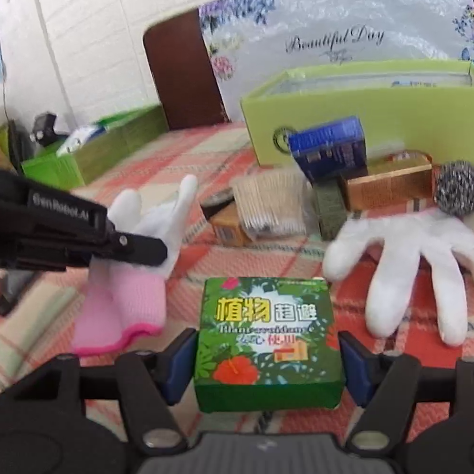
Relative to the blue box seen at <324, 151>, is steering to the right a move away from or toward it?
Toward
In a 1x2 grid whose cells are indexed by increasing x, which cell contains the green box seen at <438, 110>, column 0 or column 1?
Column 1
